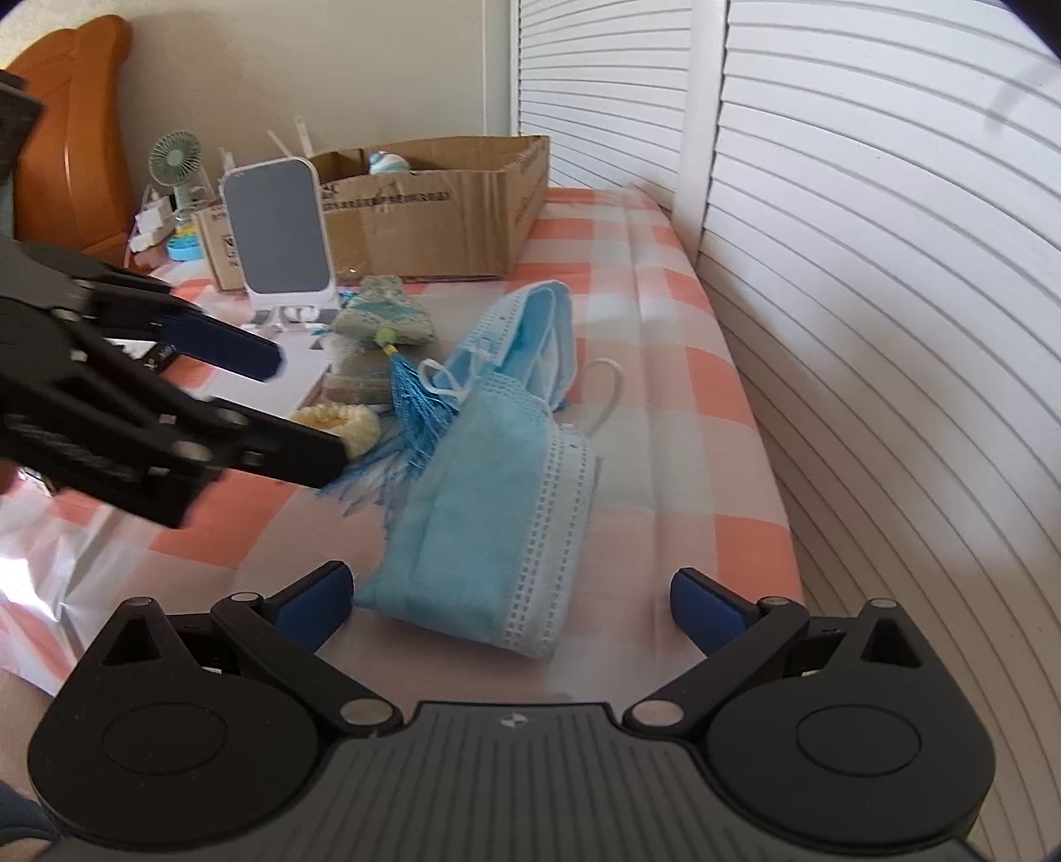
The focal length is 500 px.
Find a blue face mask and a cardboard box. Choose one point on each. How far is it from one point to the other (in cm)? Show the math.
Blue face mask: at (481, 561), depth ≈ 12.6 cm
Cardboard box: at (458, 217), depth ≈ 28.6 cm
Gap in the image plane ≈ 17.9 cm
Depth gap = 28.6 − 12.6 = 16.0 cm
Total distance = √(gap in the image plane² + depth gap²) = √(17.9² + 16.0²) = 24.0 cm
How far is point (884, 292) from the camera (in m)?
0.228
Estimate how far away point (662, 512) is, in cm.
17.4
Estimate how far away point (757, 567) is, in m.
0.156
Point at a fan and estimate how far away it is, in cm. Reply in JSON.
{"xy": [174, 160], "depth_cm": 58.5}
